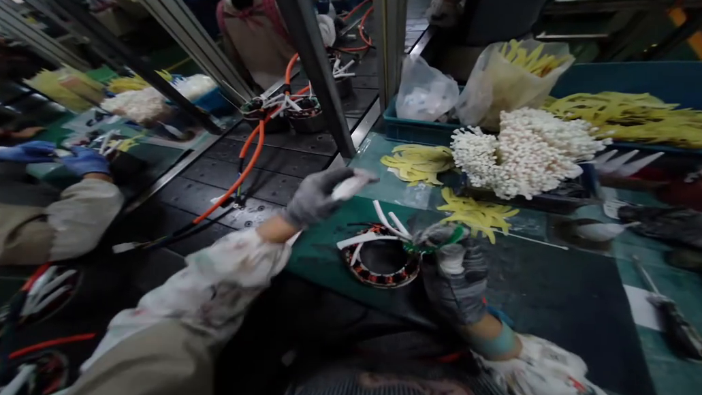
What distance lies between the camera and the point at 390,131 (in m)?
0.510

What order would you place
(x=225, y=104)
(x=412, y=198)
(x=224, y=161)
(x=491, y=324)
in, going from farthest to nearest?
(x=225, y=104) → (x=224, y=161) → (x=412, y=198) → (x=491, y=324)

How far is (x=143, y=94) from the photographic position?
594 millimetres

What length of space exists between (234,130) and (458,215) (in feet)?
2.396

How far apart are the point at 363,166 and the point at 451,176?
0.645ft

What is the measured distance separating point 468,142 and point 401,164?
16.2 cm

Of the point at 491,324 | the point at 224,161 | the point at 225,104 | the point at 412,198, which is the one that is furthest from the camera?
the point at 225,104

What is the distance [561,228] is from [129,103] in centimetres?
111.7

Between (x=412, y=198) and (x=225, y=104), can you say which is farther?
(x=225, y=104)

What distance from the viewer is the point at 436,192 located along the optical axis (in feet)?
1.460

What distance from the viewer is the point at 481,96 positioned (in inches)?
14.44

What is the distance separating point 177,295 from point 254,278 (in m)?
0.088

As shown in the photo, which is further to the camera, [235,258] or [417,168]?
[417,168]

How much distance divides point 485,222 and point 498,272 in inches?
4.22

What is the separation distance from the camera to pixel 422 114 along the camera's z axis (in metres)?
0.467

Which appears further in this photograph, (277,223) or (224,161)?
(224,161)

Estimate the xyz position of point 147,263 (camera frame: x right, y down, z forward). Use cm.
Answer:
(-44.1, 18.8, 47.7)

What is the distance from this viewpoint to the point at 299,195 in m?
0.276

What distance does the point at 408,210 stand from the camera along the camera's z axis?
429mm

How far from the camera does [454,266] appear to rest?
23.3cm

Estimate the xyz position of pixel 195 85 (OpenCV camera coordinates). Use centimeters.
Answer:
(-52.5, -50.3, 67.7)

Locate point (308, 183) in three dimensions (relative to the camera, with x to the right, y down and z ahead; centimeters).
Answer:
(-5.4, -2.4, 26.7)

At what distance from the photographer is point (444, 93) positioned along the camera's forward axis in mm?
469
